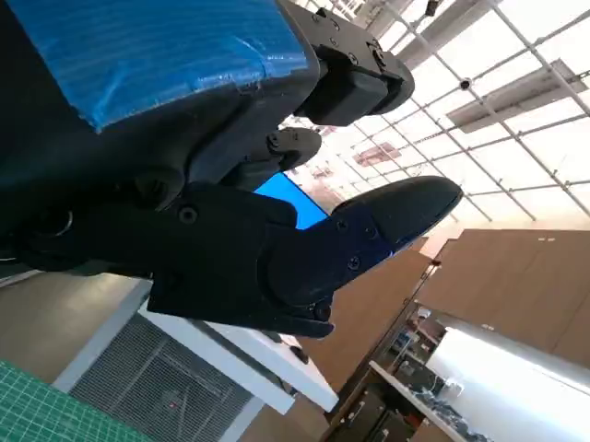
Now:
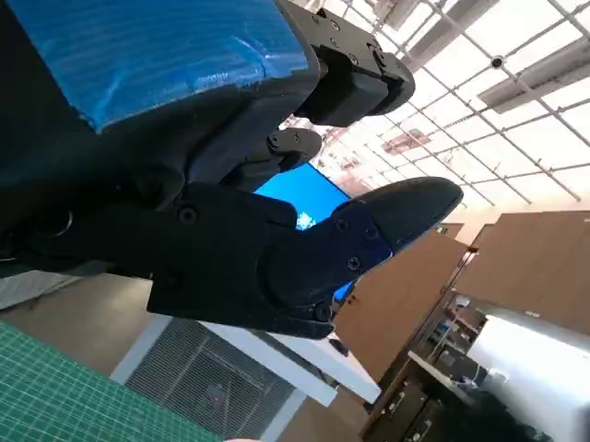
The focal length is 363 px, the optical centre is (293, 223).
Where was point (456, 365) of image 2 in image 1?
[415, 375]
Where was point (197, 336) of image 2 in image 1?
[154, 339]
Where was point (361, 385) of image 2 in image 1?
[320, 393]
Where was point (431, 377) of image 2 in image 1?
[391, 386]
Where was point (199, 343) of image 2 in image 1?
[156, 346]
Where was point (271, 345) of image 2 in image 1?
[230, 351]
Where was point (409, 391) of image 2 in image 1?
[369, 400]
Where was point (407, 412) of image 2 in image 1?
[366, 422]
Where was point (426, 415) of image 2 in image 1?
[383, 424]
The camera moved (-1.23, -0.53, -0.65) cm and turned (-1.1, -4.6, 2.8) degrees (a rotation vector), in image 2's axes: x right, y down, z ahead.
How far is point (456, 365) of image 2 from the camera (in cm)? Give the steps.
Same point in image 1: (415, 375)
Lens distortion: small
Corrected for the turn = (415, 375) rotated by (1.1, 4.6, -2.8) degrees = (455, 365)
Shift in x = 455 - 456 = -1 px, too small to triangulate
Depth by eye ≈ 244.7 cm
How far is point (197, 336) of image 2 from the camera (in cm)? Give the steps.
Same point in image 1: (154, 339)
Lens distortion: small
Corrected for the turn = (154, 339) rotated by (1.1, 4.6, -2.8) degrees = (193, 334)
Shift in x = 193 - 197 = -4 px, too small to triangulate
Depth by eye ≈ 109.4 cm
